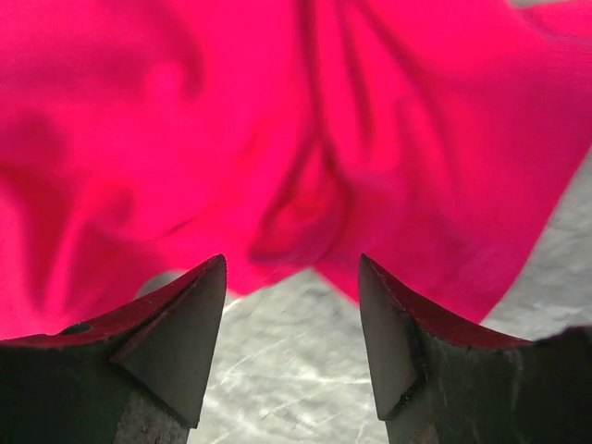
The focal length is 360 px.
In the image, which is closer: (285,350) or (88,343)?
(88,343)

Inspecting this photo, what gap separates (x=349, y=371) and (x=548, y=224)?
126 mm

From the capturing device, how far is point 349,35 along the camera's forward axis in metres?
0.133

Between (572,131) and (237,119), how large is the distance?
12.8 centimetres

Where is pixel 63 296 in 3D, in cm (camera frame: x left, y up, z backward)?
(11.5, -3.6, -17.2)

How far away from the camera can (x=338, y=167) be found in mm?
156

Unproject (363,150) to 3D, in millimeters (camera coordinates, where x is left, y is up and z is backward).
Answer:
(-25, 29, -150)

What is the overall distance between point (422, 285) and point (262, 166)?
0.091m

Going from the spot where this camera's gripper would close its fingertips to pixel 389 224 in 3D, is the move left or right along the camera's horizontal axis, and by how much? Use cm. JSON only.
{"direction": "right", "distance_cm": 4.4}

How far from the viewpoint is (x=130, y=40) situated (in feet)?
0.478

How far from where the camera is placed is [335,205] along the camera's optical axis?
0.163 metres

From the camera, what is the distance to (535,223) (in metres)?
0.144

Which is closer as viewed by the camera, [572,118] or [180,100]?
[572,118]

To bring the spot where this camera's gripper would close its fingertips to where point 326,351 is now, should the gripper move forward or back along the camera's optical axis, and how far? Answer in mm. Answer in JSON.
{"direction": "forward", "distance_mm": 53}

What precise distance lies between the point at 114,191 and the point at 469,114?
16.1 cm

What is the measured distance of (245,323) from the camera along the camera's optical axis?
0.209 meters

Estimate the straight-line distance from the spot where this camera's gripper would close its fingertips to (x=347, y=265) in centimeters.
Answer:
3.6

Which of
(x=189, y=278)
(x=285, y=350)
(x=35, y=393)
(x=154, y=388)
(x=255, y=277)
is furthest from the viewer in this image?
(x=285, y=350)

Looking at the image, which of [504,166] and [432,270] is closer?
[504,166]

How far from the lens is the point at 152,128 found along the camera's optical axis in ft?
0.532

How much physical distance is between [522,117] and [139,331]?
5.49 inches

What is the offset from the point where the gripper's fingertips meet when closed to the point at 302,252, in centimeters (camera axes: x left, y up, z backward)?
(-0.5, 0.3, -2.6)

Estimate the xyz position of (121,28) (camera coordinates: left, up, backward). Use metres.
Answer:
(0.073, 0.077, -0.144)

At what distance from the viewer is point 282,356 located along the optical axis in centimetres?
21.2

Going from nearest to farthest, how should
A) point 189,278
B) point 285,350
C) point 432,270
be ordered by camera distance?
1. point 189,278
2. point 432,270
3. point 285,350

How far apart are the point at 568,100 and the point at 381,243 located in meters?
0.087

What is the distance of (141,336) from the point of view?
7.5 cm
